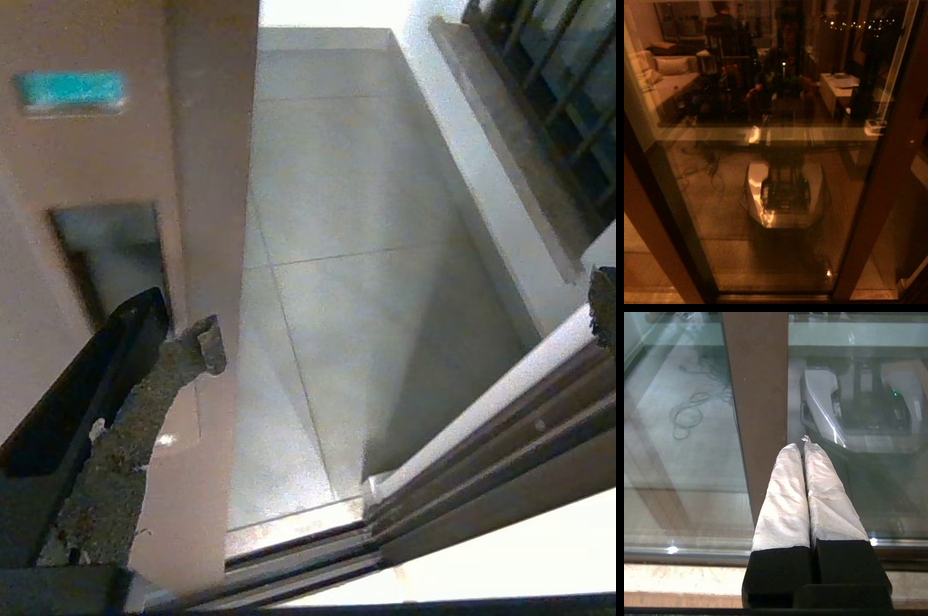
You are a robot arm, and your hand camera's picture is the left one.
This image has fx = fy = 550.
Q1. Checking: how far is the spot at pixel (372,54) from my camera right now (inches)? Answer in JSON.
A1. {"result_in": 70.0}

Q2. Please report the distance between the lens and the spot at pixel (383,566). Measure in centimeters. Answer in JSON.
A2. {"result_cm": 109.0}

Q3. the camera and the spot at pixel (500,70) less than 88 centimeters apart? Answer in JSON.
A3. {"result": false}

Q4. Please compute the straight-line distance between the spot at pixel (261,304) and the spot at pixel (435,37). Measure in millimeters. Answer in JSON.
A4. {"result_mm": 917}

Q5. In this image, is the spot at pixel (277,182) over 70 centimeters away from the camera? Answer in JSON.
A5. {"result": true}

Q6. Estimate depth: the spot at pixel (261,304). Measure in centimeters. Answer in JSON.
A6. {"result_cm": 134.9}

